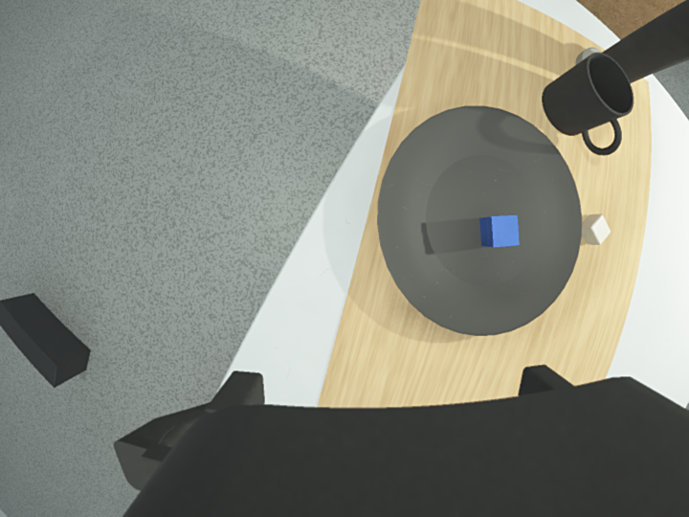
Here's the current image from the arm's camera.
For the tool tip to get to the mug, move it 0.245 m to the right, 0.195 m up and 0.182 m forward.
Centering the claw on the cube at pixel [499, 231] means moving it 0.141 m to the right and 0.051 m up.
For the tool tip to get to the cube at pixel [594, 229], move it 0.288 m to the right, 0.057 m up and 0.223 m forward.
